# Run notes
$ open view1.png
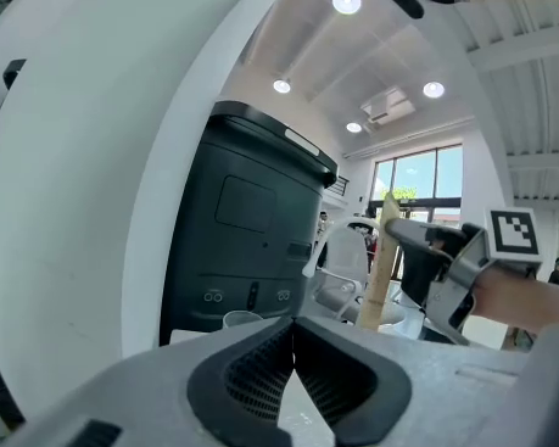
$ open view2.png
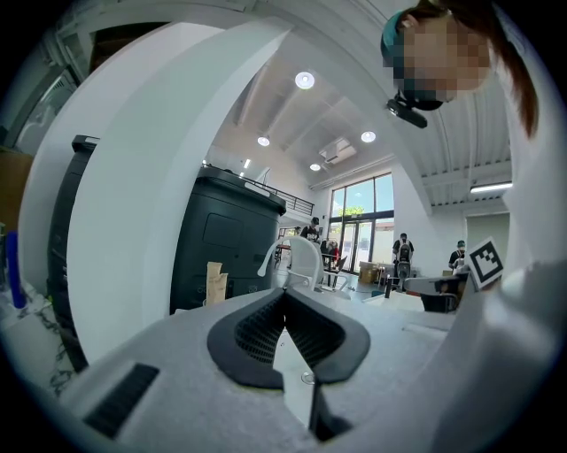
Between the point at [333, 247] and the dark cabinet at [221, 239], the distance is 570.6 centimeters.
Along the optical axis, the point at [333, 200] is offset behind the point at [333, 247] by 88.0 centimeters.
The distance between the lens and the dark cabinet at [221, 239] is 52.1 centimeters.
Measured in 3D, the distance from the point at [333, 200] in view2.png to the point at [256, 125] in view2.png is 492.4 centimeters.
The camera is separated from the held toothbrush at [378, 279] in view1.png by 21.9 centimeters.
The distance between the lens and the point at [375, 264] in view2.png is 377.9 centimeters.
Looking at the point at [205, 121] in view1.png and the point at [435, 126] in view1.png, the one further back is the point at [435, 126] in view1.png.
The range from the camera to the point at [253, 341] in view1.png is 7.6 centimeters.
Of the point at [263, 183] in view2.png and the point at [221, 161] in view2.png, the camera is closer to the point at [221, 161] in view2.png.
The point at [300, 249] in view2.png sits 128.6 centimeters from the camera.
